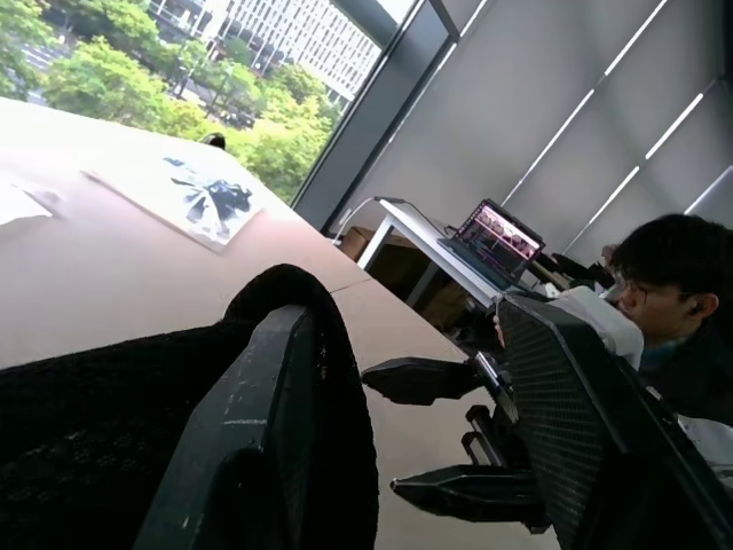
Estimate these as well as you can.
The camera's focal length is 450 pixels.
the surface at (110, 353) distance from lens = 8.7 centimetres
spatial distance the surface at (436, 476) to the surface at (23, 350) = 25.1 centimetres
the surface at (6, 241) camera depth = 33.0 centimetres
